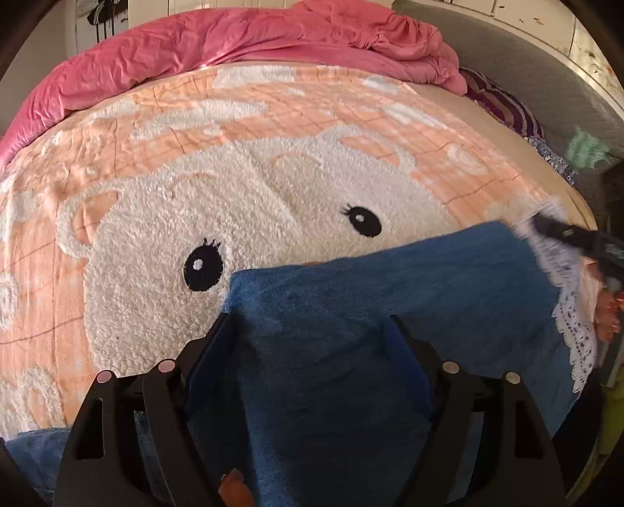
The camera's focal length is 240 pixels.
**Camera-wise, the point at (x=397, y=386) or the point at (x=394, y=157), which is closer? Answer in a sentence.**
Pretty sure it's the point at (x=397, y=386).

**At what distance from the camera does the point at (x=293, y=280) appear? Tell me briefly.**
Depth: 0.120 meters.

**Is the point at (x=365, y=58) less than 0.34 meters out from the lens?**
no

